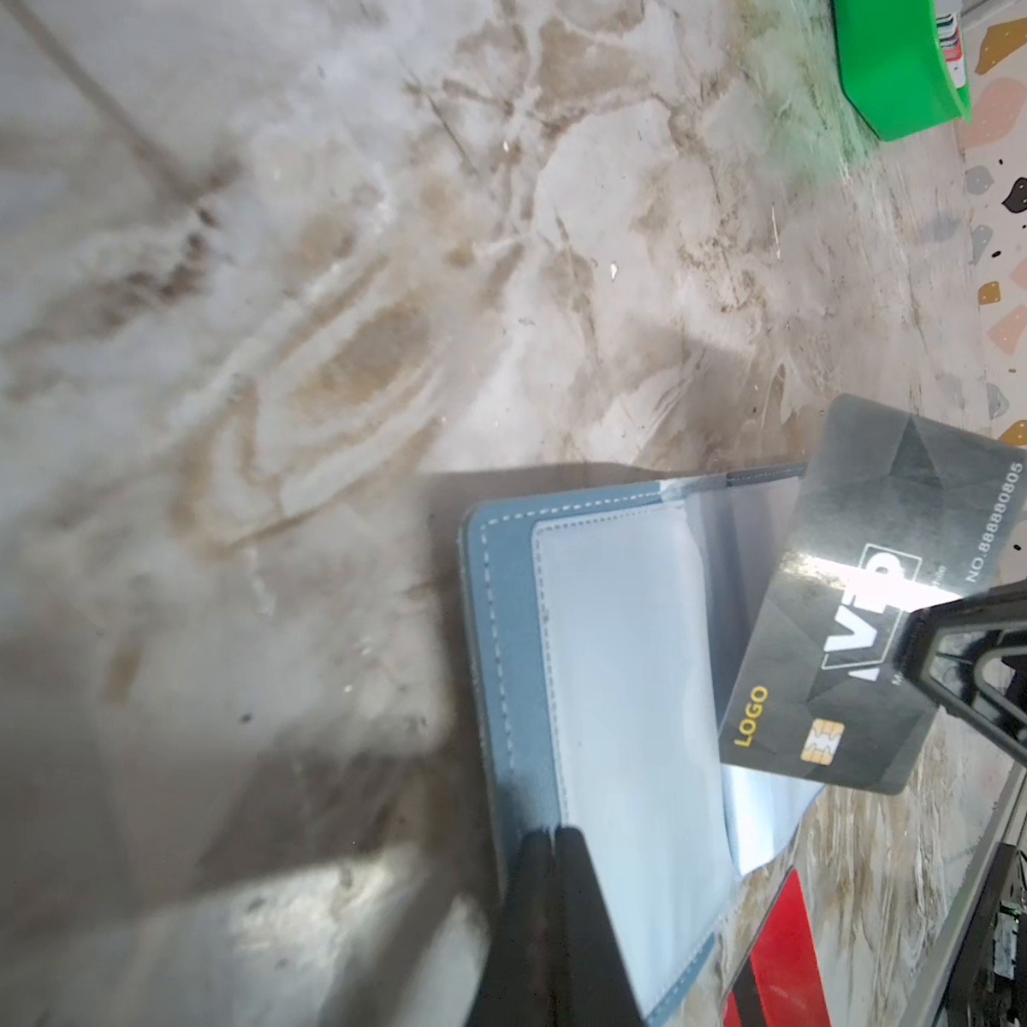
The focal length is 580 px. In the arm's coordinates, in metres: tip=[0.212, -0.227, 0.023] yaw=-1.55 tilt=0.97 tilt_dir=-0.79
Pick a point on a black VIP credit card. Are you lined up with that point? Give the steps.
Black VIP credit card: pixel (878, 605)
Spot straight below the gripper: (501, 841)
Error right in the picture ≈ 0.080 m
Error up in the picture ≈ 0.039 m
Picture right, in the arm's axes = (cos(yaw), sin(yaw)) = (cos(-1.55), sin(-1.55)) = (0.021, -1.000)
Picture up, in the arm's axes = (-sin(yaw), cos(yaw)) = (1.000, 0.021)
Move = error right × picture right + error up × picture up = 0.080 × (0.021, -1.000) + 0.039 × (1.000, 0.021) = (0.041, -0.079) m
Goal = tip + move = (0.212, -0.227) + (0.041, -0.079) = (0.253, -0.306) m
Length of the move = √(0.041² + (-0.079)²) = 0.089 m
Lined up (within 0.02 m)? 0.089 ≥ 0.02, so no
